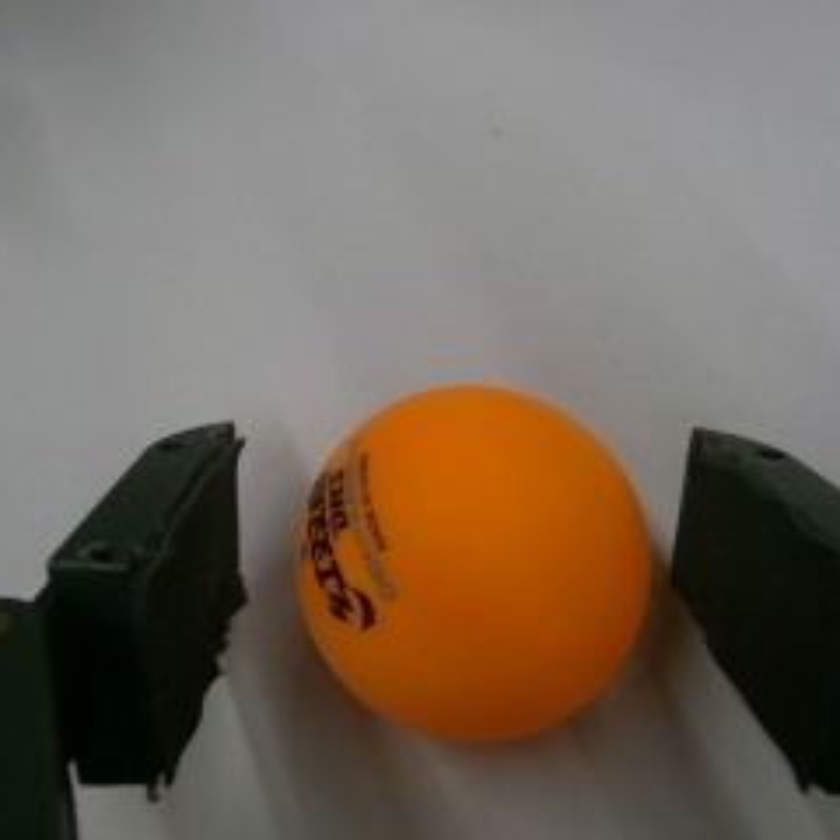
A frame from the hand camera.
How wide is the orange ball located at 474,561, for grasping purposes?
a) 38 mm
b) 77 mm
c) 153 mm
a)
